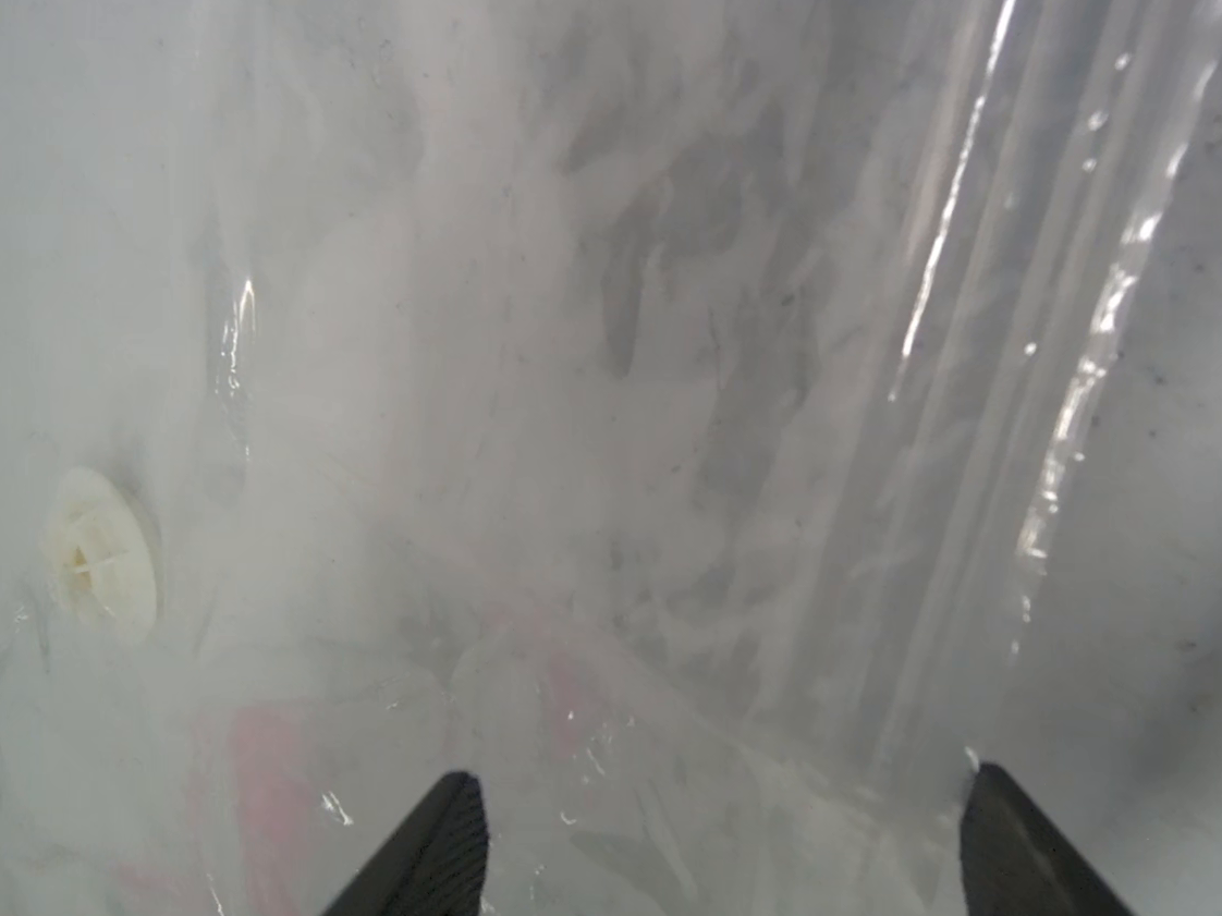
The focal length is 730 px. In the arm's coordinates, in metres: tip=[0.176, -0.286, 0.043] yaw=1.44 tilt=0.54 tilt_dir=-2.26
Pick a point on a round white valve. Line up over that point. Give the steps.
Round white valve: pixel (100, 554)
Spot straight below the gripper: (762, 677)
Offset right in the picture ≈ -0.215 m
Offset up in the picture ≈ -0.021 m (measured parallel to the ground, though from here the point appears above the landing spot)
Picture right, in the arm's axes = (cos(yaw), sin(yaw)) = (cos(1.44), sin(1.44)) = (0.130, 0.991)
Picture up, in the arm's axes = (-sin(yaw), cos(yaw)) = (-0.991, 0.130)
Move = offset right × picture right + offset up × picture up = -0.215 × (0.130, 0.991) + (-0.021) × (-0.991, 0.130) = (-0.007, -0.216) m
Goal = tip + move = (0.176, -0.286) + (-0.007, -0.216) = (0.169, -0.502) m
Length of the move = √((-0.007)² + (-0.216)²) = 0.216 m
Already lined up (within 0.02 m)? 0.216 ≥ 0.02, so no
